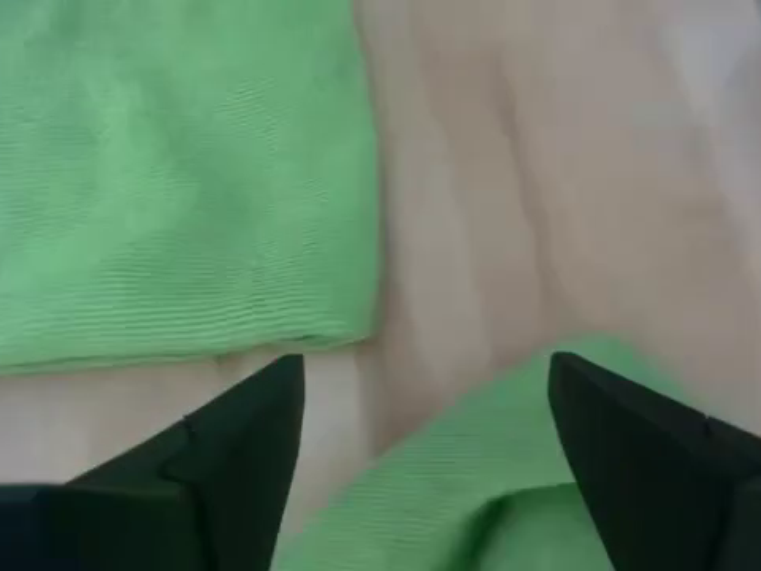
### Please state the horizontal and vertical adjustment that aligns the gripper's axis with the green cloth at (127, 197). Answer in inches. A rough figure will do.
You'd move 4 inches left and 1 inch up.

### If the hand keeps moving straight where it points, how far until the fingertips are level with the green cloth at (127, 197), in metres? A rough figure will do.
Approximately 0.09 metres.

